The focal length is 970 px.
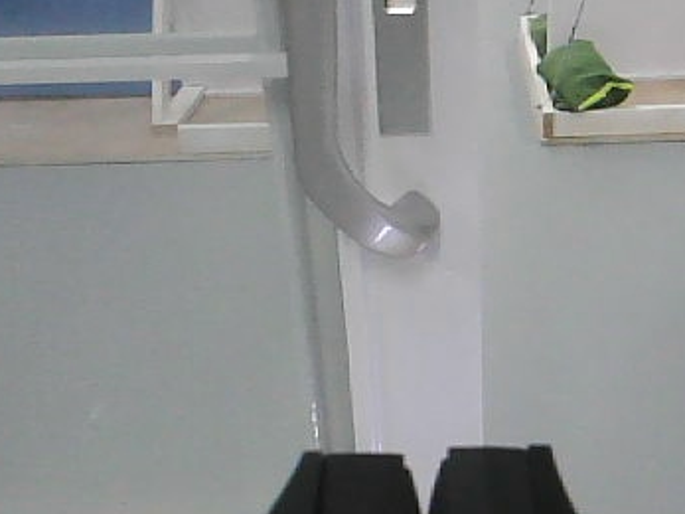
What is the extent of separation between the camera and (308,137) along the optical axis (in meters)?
0.456

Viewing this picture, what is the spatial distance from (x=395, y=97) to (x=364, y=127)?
0.022 metres

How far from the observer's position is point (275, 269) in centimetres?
53.9

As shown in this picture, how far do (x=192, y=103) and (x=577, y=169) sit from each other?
218.5cm

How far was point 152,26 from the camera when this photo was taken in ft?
1.605

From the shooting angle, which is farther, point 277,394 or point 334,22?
point 277,394

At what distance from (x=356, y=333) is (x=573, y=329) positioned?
4.544 ft

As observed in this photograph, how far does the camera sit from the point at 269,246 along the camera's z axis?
53.3 centimetres

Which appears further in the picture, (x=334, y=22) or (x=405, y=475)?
(x=334, y=22)

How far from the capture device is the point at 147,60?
49.6 cm

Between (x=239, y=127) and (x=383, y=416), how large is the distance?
187mm

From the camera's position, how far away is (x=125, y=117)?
512mm

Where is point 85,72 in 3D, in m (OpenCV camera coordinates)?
(-0.126, -0.091, 0.500)

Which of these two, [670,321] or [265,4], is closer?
[265,4]

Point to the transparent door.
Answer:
[405, 331]

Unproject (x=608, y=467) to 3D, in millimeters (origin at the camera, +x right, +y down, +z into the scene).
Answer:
(414, 328, 1491)

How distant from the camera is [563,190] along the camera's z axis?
245.1 cm

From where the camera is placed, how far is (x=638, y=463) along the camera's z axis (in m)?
1.495
